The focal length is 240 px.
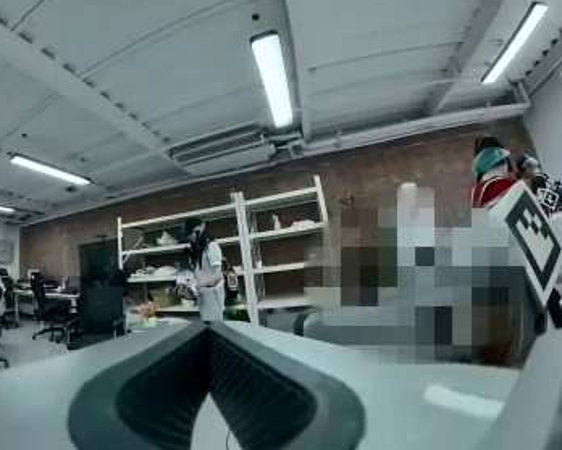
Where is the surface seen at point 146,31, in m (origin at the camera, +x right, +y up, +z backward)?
(-0.928, 1.488, -1.306)

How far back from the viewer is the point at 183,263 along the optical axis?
364.9cm

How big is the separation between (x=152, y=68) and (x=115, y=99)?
597 mm

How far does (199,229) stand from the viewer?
6.934ft

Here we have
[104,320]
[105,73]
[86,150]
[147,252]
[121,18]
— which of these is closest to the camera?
[121,18]

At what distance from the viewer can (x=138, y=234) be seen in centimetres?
369.8

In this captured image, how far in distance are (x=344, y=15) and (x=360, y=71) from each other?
905mm

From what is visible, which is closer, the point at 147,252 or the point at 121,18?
the point at 121,18

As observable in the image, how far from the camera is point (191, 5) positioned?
48.98 inches

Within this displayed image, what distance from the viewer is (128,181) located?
12.747 ft

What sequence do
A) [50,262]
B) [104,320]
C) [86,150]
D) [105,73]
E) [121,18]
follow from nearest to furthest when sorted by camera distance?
[121,18], [105,73], [104,320], [86,150], [50,262]

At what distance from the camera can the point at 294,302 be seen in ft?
9.650

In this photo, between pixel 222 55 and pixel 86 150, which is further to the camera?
pixel 86 150

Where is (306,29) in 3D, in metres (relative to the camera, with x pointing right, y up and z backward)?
(0.320, 1.651, -1.782)

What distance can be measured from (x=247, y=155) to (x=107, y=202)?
305.3cm

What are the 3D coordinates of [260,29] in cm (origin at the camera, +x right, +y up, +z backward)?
(-6.7, 158.4, -165.1)

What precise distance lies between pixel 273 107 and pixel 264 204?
1.288 meters

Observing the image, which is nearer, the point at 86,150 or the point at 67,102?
the point at 67,102

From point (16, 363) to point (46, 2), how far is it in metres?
3.813

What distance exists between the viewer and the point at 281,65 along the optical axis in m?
1.658

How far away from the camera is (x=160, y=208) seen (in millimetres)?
3829

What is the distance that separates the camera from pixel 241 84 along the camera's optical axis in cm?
229.0

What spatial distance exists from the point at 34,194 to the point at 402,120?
23.721 ft
